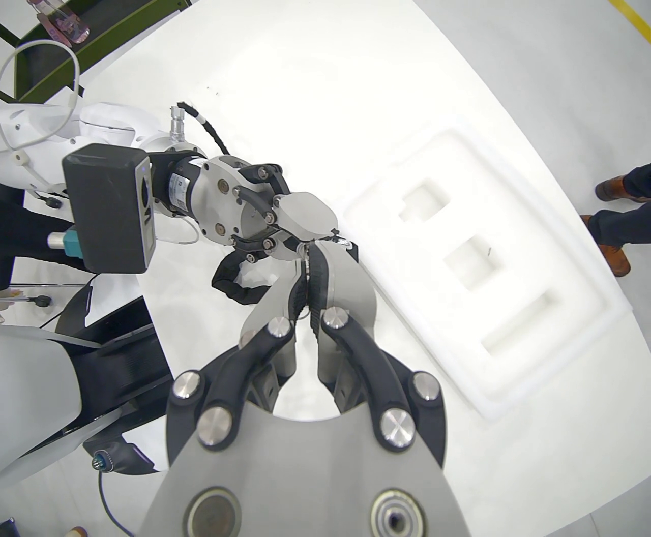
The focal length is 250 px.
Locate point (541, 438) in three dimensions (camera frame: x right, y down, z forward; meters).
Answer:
(0.277, 0.211, 0.262)

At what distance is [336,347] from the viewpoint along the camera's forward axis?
0.278 ft

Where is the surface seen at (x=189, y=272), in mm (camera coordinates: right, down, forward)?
(-190, 16, 375)

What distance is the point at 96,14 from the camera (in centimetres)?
72.3

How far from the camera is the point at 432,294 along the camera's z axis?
271 mm

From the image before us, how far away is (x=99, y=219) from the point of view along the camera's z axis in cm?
11.8

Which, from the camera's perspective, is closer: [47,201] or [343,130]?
[343,130]

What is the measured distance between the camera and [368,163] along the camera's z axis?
0.330m

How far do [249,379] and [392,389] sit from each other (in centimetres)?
4.1

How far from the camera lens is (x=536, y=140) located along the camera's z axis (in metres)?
0.854

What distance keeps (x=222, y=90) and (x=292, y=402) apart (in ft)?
1.612

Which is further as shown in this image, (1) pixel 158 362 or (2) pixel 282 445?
(1) pixel 158 362

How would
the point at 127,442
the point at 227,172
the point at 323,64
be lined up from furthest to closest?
the point at 127,442
the point at 323,64
the point at 227,172

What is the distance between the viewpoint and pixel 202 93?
15.61 inches

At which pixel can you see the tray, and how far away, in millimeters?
[519, 239], 257 millimeters

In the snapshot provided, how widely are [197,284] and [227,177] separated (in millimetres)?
236

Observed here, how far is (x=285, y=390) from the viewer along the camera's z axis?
0.330 metres

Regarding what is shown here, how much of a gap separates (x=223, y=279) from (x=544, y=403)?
17.24 inches
